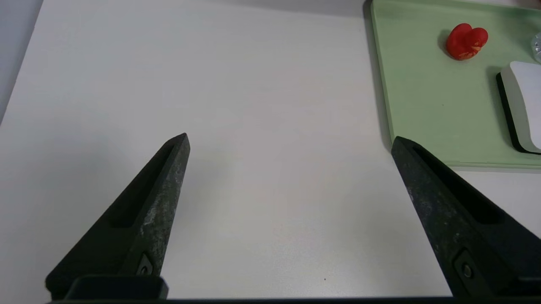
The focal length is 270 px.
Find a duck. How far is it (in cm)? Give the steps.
Position in the image: (465, 40)
Edge pixels: (451, 30), (478, 51)
Span in pixels = √((478 − 451)² + (51 − 30)²) = 34 px
Actual span ≈ 4.7 cm
Depth = focal length × actual span / span in pixels = 270 × 4.7 / 34 = 37.3 cm
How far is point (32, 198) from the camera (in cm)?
25.6
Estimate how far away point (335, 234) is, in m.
0.284
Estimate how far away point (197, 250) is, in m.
0.261
